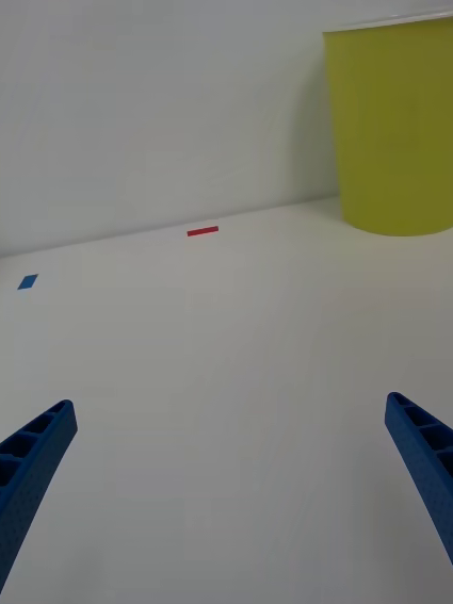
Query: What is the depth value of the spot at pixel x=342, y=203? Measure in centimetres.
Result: Approx. 59 cm.
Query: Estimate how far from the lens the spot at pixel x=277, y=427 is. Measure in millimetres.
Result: Approx. 299 mm.
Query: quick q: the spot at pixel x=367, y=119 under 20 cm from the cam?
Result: No.
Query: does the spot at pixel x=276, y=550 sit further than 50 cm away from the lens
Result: No.
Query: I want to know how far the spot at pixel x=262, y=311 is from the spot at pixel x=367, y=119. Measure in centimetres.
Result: Approx. 23 cm.
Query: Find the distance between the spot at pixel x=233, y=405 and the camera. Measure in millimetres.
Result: Approx. 322 mm.
